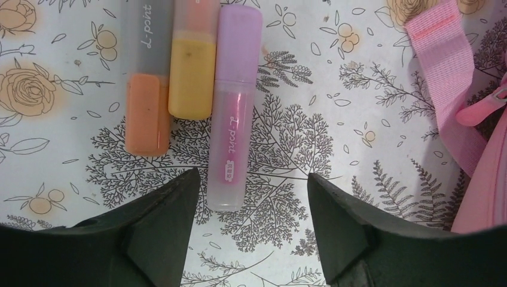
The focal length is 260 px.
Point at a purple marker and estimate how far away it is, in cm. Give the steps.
Position in the image: (234, 107)
Opposite edges: (212, 107), (252, 110)
Size in the image = sqrt((252 - 212)**2 + (110 - 107)**2) = 40 px
Actual size ~ 2.3 cm
Depth = focal length * actual size / size in the image = 260 * 2.3 / 40 = 14.9 cm
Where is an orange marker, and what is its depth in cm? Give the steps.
Position in the image: (146, 113)
Opposite edges: (128, 77), (168, 78)
Size in the image = sqrt((168 - 128)**2 + (78 - 77)**2) = 40 px
Actual size ~ 2.1 cm
Depth = focal length * actual size / size in the image = 260 * 2.1 / 40 = 13.7 cm
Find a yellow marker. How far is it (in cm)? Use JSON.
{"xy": [191, 78], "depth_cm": 13.7}
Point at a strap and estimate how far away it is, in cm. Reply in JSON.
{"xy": [445, 66], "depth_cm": 15.7}
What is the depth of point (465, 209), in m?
0.175
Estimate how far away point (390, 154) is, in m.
0.183
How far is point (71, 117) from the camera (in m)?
0.147
